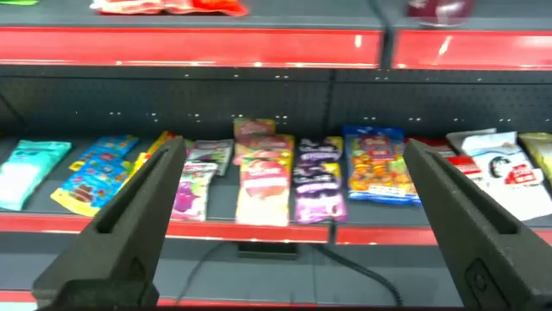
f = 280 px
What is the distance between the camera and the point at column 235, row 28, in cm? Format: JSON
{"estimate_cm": 31.4}
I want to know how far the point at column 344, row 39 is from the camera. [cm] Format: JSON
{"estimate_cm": 31.0}
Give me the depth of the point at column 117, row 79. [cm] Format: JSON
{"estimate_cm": 70.5}
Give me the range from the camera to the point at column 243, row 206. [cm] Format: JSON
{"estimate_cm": 62.9}
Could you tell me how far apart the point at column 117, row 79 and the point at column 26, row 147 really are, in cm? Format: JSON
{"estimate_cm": 31.9}
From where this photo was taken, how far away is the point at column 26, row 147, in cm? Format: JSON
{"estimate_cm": 75.5}
